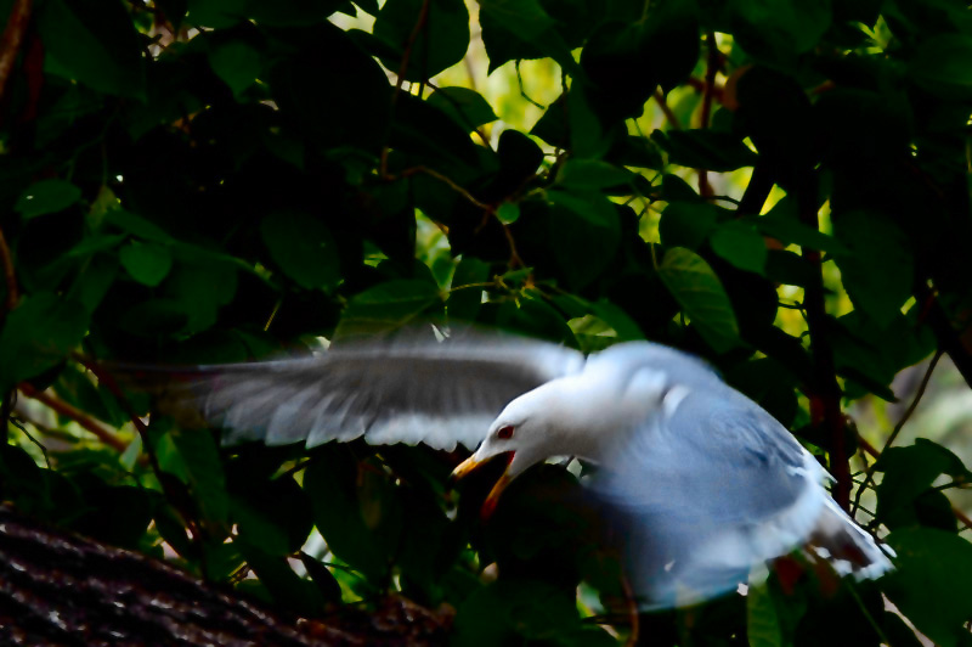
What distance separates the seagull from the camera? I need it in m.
1.71 metres.

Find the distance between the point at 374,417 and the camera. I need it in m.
1.73 metres.

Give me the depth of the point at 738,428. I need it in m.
1.57 metres.

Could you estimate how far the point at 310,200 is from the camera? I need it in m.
1.69 metres.

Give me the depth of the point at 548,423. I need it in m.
1.74 metres.

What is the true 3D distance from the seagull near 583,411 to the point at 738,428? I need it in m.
0.19 metres.

